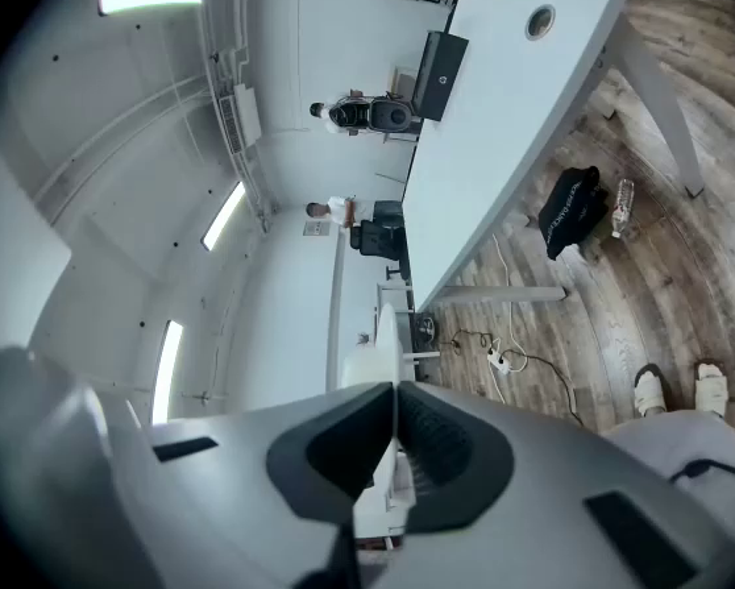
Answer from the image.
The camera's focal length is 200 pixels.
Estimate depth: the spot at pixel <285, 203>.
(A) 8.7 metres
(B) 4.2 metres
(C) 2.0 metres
B

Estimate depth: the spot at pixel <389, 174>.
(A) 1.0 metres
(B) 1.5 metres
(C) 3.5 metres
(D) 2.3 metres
C

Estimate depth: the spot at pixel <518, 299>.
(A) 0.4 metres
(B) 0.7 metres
B

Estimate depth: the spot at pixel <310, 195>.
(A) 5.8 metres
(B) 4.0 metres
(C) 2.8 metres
B

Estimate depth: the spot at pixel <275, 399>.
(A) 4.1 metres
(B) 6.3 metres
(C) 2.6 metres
C

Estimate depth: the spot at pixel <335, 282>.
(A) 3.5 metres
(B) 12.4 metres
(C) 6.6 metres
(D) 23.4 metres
A

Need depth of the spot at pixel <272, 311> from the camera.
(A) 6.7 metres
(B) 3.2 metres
B

